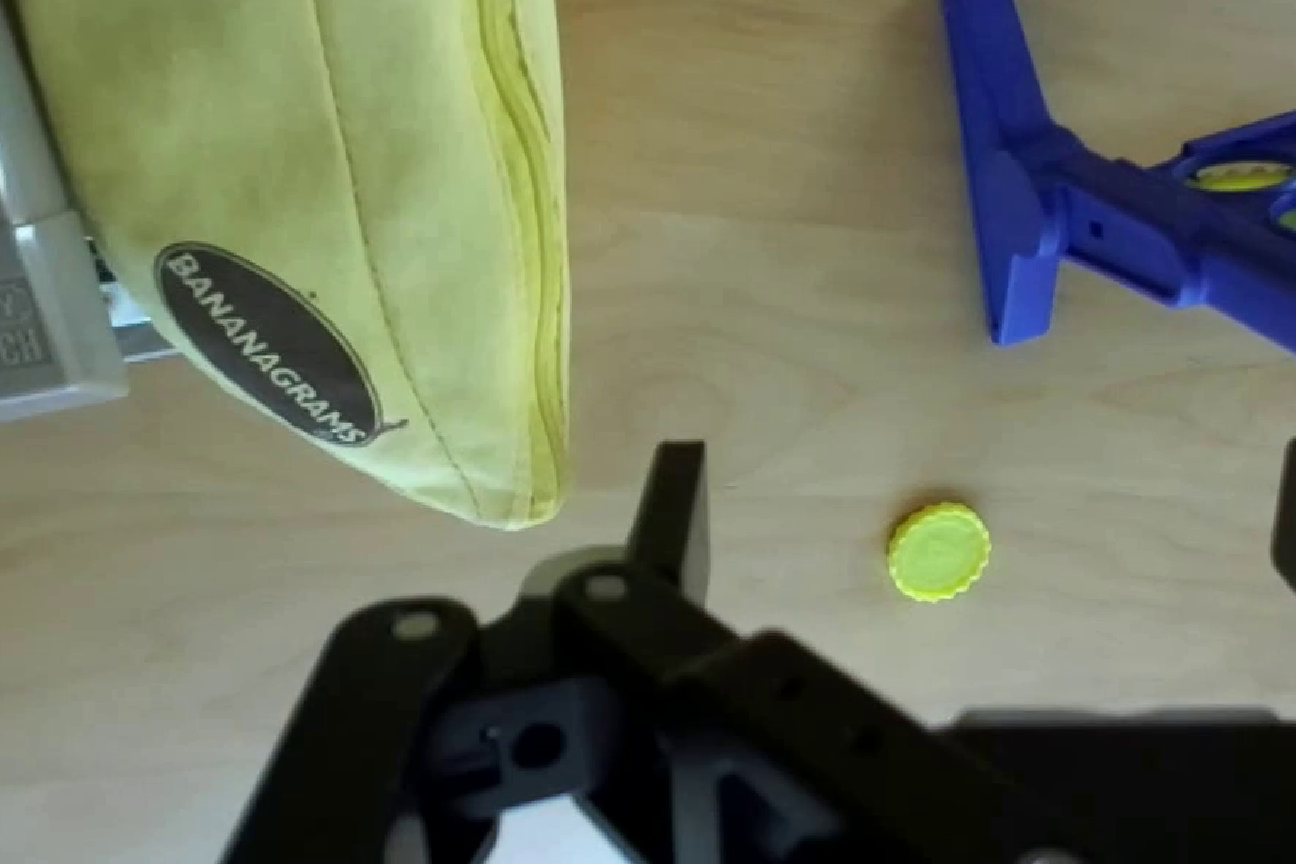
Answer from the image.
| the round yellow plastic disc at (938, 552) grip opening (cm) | 3 |
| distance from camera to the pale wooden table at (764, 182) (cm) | 26 |
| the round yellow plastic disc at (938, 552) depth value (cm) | 32 |
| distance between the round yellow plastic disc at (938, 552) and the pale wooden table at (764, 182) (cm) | 13 |
